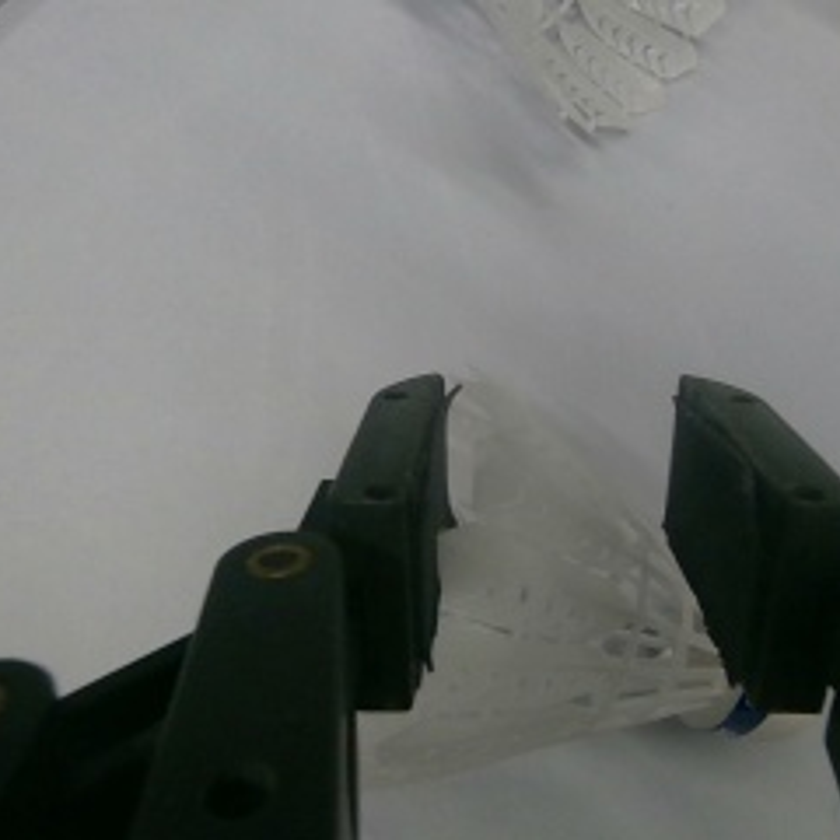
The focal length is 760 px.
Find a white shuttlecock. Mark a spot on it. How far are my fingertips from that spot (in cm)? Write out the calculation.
Where the fingertips would meet: pixel (559, 464), depth ≈ 11.2 cm
White shuttlecock: pixel (575, 656), depth ≈ 13.5 cm
Forward = object depth − fingertip depth = 13.5 − 11.2 = 2.3 cm
Right of the fingertips ≈ 0.5 cm
Down from the fingertips ≈ 3.6 cm
Total distance = √(forward² + right² + down²) = √(2.3² + 0.5² + 3.6²) = 4.3 cm
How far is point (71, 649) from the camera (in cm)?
14.8
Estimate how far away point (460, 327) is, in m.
0.165
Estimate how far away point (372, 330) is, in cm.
16.5
